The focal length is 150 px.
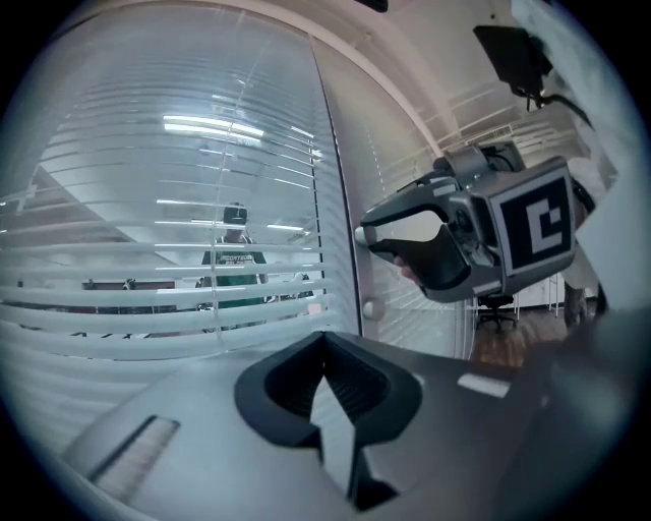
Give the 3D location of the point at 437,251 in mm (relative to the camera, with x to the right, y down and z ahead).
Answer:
(98, -7, 114)

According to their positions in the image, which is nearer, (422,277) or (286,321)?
(422,277)

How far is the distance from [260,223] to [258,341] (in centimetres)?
12.3

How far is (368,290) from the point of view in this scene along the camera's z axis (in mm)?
187

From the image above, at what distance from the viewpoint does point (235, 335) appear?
130 millimetres

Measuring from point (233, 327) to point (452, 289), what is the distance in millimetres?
192

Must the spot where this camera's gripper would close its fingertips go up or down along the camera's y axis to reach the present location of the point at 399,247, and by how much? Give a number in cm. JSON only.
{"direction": "up", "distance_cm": 6.6}

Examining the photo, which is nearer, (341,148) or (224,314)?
(224,314)

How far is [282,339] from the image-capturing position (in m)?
0.143

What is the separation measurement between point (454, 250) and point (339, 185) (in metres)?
0.157

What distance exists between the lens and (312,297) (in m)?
0.172

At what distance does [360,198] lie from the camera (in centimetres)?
21.0

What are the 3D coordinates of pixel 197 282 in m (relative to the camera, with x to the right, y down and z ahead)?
(-0.113, 0.020, 0.114)

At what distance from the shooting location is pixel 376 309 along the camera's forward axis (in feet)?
0.564

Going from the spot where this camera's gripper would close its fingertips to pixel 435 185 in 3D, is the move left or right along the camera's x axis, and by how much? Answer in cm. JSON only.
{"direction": "right", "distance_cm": 9.2}

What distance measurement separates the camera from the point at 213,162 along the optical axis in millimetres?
138

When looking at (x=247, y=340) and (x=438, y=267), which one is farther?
(x=247, y=340)

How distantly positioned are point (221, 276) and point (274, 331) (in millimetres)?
75

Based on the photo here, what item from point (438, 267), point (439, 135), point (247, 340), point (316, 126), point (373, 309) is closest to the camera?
point (438, 267)

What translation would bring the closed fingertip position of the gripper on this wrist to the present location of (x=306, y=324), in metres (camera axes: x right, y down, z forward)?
(-0.027, 0.017, 0.050)

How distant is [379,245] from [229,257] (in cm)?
16.2

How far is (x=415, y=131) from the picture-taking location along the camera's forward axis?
741mm

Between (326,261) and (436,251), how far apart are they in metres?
0.121

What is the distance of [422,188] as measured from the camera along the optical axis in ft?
0.393

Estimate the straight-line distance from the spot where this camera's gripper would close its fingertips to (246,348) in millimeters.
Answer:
96

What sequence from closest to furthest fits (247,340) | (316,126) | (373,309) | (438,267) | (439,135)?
(438,267) → (247,340) → (373,309) → (316,126) → (439,135)

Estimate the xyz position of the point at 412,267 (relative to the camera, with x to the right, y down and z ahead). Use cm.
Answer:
(8.2, 0.7, 13.1)
